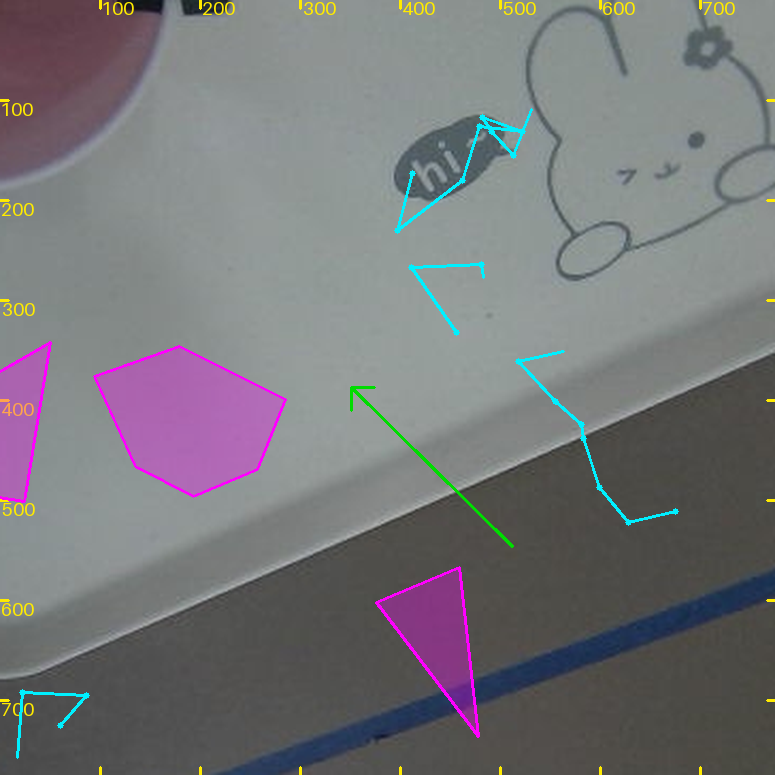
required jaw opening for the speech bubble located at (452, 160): 0.6 inches.
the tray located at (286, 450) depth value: 11.2 inches.
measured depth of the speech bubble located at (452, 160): 9.7 inches.
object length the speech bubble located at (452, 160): 1.1 inches.
